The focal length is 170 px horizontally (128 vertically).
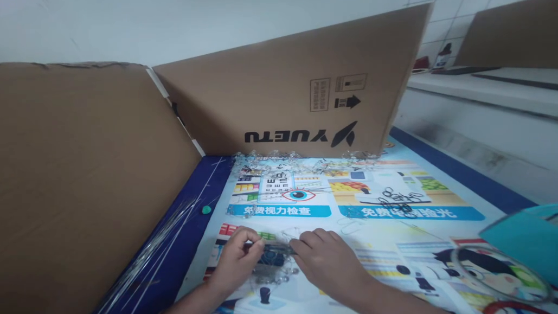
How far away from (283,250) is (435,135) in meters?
0.78

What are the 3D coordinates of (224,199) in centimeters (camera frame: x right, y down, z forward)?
(-15.8, 16.1, 47.4)

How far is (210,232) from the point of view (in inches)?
14.93

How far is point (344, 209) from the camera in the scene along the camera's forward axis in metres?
0.43

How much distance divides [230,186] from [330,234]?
0.32 m

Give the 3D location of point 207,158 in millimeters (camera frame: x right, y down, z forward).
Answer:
(-318, 9, 712)

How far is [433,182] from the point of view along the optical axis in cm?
50.3

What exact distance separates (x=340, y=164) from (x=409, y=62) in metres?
0.34

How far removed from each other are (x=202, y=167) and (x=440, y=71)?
3.851 ft

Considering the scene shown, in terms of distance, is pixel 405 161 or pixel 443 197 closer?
pixel 443 197

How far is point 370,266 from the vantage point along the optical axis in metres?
0.32

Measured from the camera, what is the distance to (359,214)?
419 mm

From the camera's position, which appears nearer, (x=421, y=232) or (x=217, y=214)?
(x=421, y=232)

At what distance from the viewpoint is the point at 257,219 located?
1.349ft

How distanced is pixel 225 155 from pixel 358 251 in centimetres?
58.2

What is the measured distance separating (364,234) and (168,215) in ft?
1.55

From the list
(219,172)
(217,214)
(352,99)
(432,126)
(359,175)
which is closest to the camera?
(217,214)

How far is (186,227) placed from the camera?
39.9 centimetres

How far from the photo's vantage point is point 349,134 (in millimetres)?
553

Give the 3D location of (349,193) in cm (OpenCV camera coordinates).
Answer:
(17.2, 12.4, 47.7)

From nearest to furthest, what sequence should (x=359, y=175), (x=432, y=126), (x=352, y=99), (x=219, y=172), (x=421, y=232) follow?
(x=421, y=232) < (x=352, y=99) < (x=359, y=175) < (x=219, y=172) < (x=432, y=126)

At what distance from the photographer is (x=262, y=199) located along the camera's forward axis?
1.533ft
